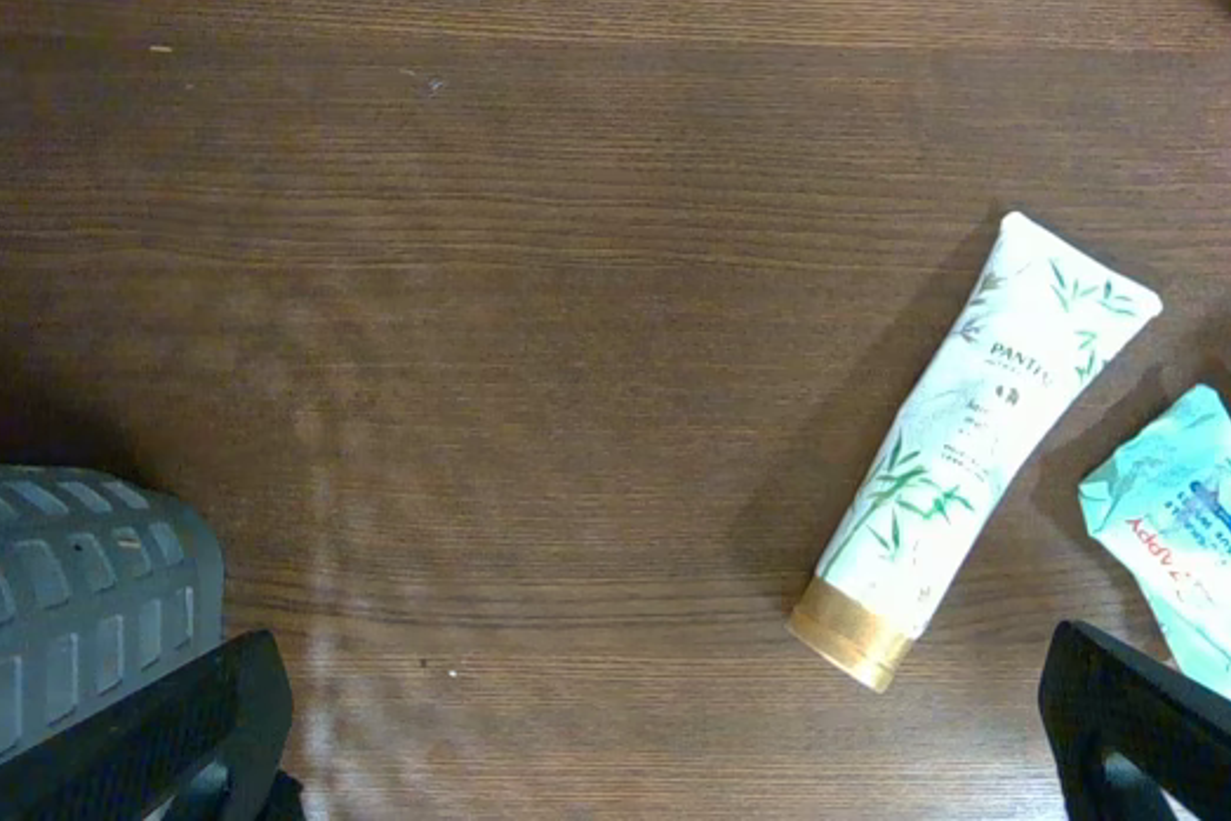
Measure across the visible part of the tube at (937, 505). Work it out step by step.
Real size ≈ 20.8 cm
Edges: (842, 666), (1086, 257)
Apparent size = √((1086 − 842)² + (666 − 257)²) = 476 px
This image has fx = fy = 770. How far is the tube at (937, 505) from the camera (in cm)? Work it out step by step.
Distance from the camera = focal length × real size / apparent size = 770 × 20.8 / 476 = 33.6 cm
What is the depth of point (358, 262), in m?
0.349
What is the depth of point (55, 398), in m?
0.344
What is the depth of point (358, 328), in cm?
34.8
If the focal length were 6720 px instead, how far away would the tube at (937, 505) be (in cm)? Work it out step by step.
Distance from the camera = focal length × real size / apparent size = 6720 × 20.8 / 476 = 293.6 cm
